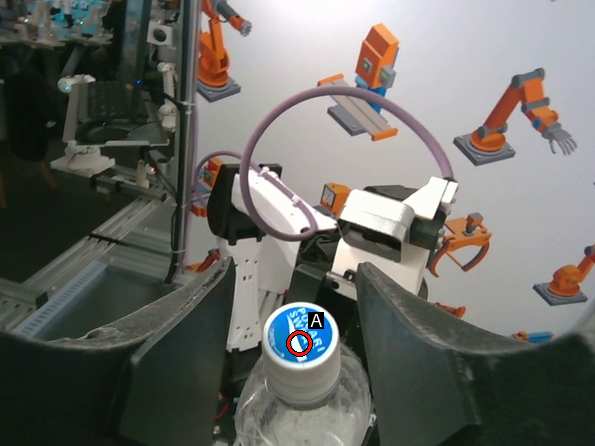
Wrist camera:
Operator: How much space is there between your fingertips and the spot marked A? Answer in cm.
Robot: From the end effector fingertips to the spot marked A it is 3.0 cm.
